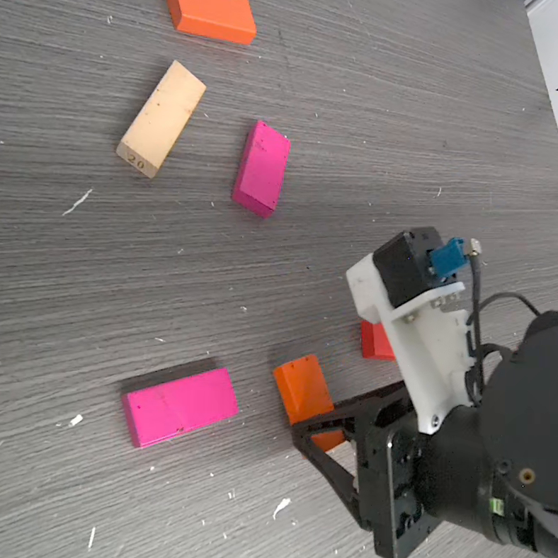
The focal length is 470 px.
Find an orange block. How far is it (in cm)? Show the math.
Position in the image: (212, 12)
Edges: (167, 0), (255, 24)
Apparent size = sqrt((255 - 167)**2 + (24 - 0)**2) = 91 px
Real size ~ 6.3 cm
Distance from the camera = focal length * real size / apparent size = 470 * 6.3 / 91 = 32.5 cm
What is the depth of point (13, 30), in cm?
27.0
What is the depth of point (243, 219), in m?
0.34
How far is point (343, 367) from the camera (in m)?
0.37
